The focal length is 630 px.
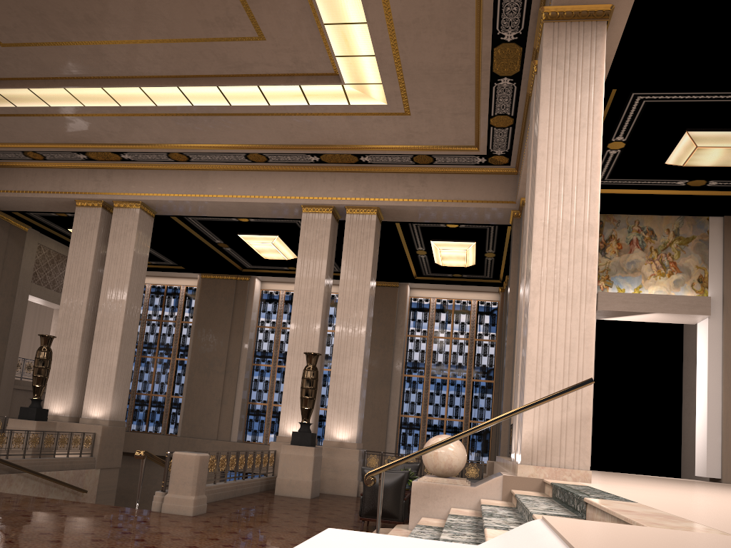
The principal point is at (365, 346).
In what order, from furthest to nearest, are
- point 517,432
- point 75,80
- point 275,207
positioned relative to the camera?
1. point 275,207
2. point 75,80
3. point 517,432

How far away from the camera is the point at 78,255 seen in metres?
15.3

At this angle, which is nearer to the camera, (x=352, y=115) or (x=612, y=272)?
(x=352, y=115)

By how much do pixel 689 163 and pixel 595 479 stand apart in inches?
241

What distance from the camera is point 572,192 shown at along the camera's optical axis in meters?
6.96

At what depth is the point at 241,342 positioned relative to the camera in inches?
842

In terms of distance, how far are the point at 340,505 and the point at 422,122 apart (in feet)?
24.2

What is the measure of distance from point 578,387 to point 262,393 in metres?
16.6

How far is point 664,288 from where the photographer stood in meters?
12.9

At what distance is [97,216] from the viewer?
1534cm

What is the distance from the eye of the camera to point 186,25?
32.8 feet

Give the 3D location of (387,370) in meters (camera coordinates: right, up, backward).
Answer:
(0.73, -0.79, -20.33)

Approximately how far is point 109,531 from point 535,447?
15.1 feet

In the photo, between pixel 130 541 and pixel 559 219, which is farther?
pixel 559 219

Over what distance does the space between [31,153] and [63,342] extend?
4.63 meters

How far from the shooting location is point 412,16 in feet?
29.9

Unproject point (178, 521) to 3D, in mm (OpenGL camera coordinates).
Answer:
(-2309, -2166, -7778)

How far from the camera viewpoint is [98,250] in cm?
1532

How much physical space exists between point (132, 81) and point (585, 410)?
398 inches

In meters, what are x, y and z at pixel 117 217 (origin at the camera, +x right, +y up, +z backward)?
(-6.01, 3.11, -15.24)

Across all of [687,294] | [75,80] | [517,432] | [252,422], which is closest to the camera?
[517,432]

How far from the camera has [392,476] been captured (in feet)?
27.3

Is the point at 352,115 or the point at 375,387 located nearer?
the point at 352,115
